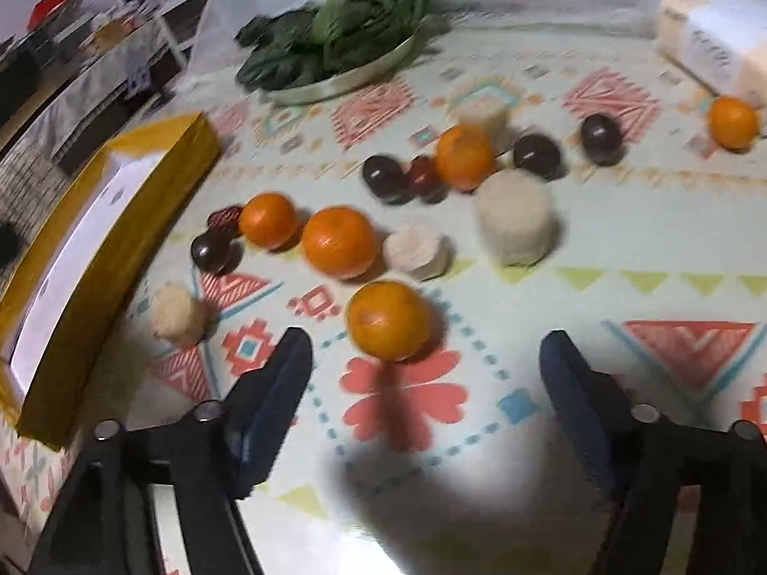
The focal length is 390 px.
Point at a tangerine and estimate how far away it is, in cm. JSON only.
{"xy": [338, 236], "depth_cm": 17.0}
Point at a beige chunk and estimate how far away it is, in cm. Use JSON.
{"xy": [178, 318], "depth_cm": 17.2}
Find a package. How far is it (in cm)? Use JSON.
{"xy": [710, 47], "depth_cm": 19.8}
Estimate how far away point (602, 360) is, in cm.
13.5
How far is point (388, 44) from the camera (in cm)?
30.3
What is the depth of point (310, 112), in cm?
31.9
